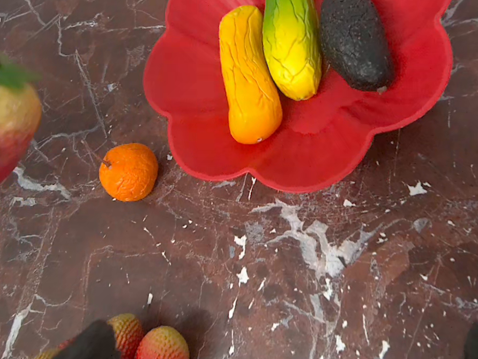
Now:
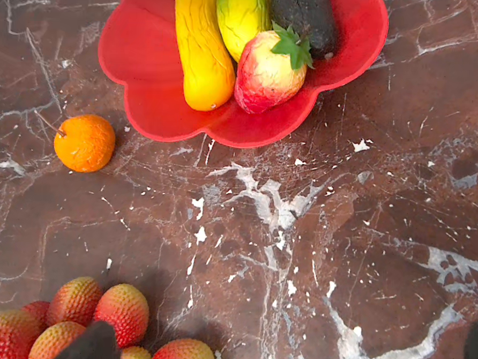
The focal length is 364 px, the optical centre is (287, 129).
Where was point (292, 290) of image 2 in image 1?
[341, 346]
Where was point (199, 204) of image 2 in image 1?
[241, 242]
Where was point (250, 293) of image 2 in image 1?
[295, 345]
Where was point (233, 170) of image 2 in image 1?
[277, 208]
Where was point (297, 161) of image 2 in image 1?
[346, 202]
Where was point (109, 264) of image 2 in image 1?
[150, 299]
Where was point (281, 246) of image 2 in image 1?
[328, 296]
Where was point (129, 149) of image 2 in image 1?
[171, 179]
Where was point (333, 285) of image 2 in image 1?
[386, 345]
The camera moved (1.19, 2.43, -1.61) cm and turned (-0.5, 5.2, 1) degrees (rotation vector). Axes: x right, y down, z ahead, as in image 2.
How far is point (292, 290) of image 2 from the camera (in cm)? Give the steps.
Match in image 1: (341, 346)
Lens distortion: small, but non-square pixels can throw off triangulation
Depth ≈ 25.8 cm
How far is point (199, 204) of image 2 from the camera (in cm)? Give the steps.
Match in image 1: (241, 242)
Lens distortion: small, but non-square pixels can throw off triangulation
Depth ≈ 29.9 cm
